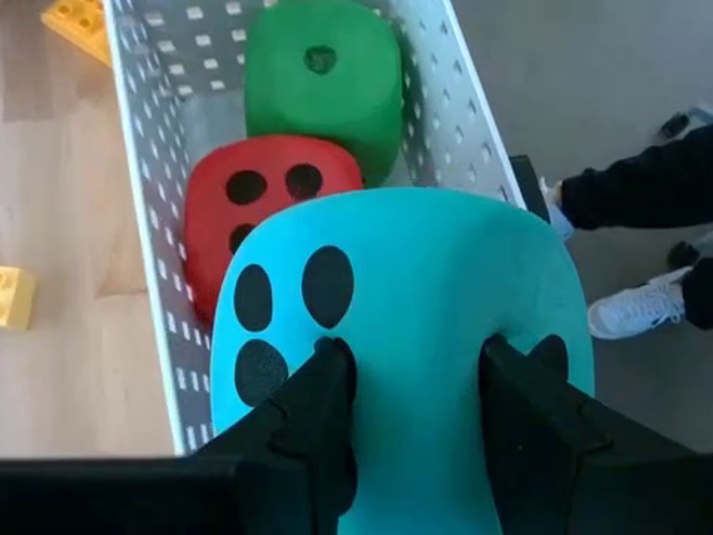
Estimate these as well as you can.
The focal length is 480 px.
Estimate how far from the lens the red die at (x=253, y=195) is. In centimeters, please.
21.2 centimeters or so.
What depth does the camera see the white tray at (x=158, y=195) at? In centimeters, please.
The camera is 19.3 centimeters from the white tray at (x=158, y=195).
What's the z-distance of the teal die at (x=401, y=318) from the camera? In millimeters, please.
It's about 90 millimeters away.
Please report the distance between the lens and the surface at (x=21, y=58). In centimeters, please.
31.5 centimeters or so.
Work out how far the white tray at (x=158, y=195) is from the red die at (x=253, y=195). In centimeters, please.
Looks like 3.9 centimeters.
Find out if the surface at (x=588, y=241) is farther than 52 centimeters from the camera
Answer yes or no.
Yes.
